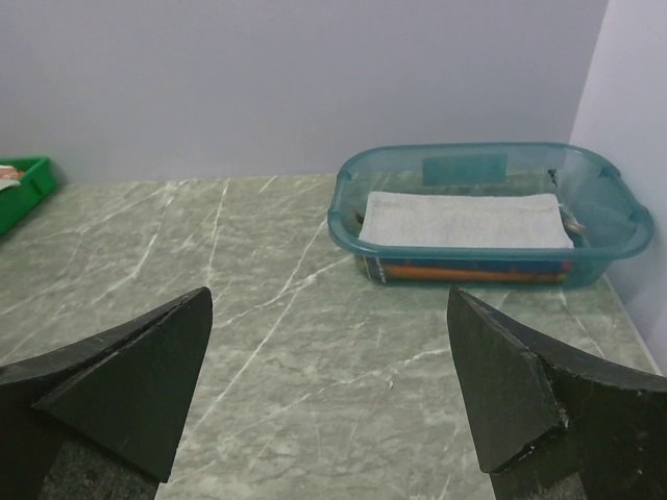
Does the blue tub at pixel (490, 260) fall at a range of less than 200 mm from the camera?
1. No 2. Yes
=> 1. No
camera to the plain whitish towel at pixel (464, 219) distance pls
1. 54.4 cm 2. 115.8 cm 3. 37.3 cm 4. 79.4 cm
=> 1. 54.4 cm
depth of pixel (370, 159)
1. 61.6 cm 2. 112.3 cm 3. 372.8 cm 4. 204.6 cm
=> 1. 61.6 cm
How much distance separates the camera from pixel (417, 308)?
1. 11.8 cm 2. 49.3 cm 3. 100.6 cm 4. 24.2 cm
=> 2. 49.3 cm
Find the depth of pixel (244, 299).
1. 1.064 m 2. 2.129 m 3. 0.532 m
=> 3. 0.532 m
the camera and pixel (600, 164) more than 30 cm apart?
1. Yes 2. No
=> 1. Yes
